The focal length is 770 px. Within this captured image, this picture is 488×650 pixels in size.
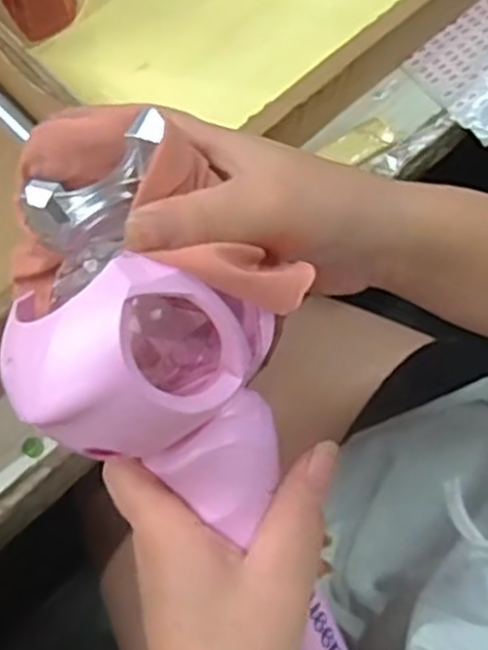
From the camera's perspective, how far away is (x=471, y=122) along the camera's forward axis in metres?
0.472

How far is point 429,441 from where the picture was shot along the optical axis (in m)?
0.427

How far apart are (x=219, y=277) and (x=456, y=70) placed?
299 mm

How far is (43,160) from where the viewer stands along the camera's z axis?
11.88 inches

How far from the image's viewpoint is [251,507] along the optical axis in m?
0.296

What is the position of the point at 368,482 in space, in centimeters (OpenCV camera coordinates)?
(6.4, 8.3, 43.0)

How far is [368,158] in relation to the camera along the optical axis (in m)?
0.455

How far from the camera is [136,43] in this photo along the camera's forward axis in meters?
0.460

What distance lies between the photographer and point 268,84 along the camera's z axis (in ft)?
1.531

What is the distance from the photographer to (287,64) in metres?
0.472

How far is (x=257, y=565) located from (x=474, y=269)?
0.143 m

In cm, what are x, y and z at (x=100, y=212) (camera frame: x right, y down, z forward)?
(-5.2, -4.1, 26.9)

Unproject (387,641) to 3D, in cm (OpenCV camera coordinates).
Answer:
(6.1, 13.9, 36.1)

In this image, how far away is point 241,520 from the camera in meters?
0.295
